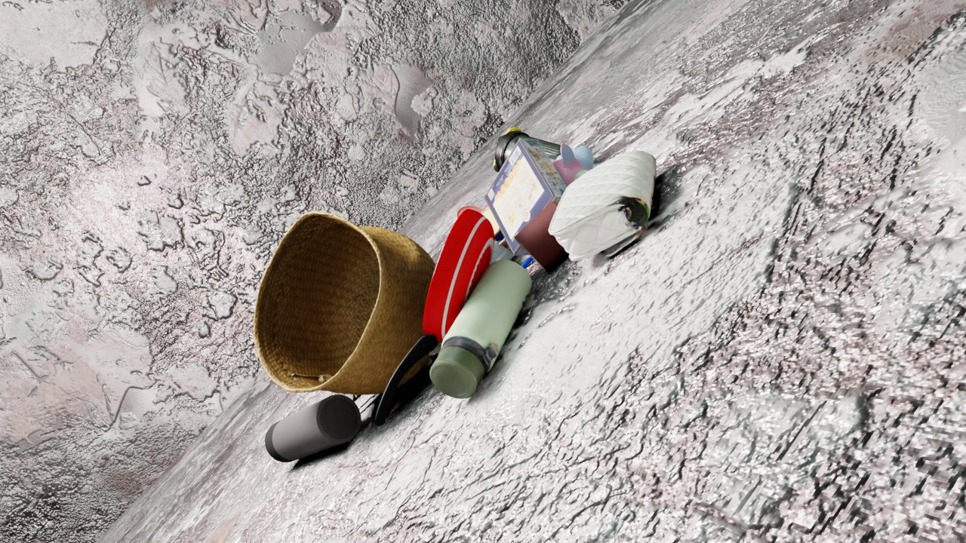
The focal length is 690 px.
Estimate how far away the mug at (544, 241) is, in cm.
108.8
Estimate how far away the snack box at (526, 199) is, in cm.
117.5
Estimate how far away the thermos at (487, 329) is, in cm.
96.6
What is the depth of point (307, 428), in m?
1.209
